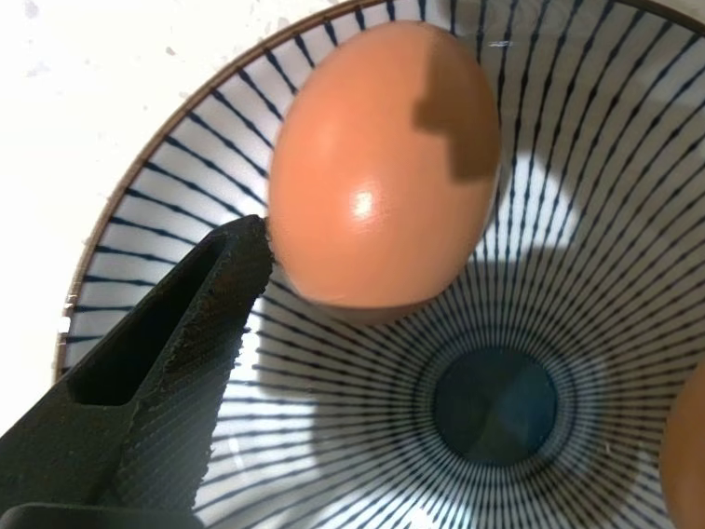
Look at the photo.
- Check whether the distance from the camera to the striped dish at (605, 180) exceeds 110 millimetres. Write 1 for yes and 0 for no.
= 1
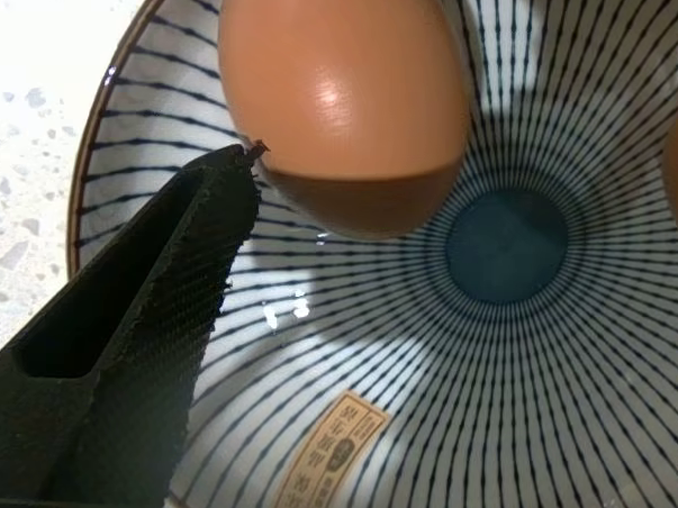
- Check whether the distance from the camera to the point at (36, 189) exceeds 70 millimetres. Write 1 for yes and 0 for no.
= 1
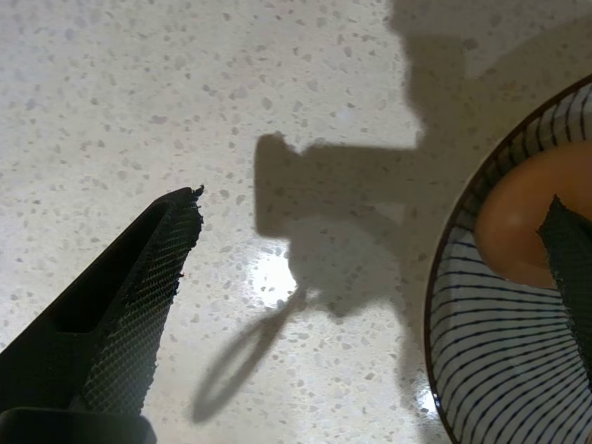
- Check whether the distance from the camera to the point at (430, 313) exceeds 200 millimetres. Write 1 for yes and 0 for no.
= 0
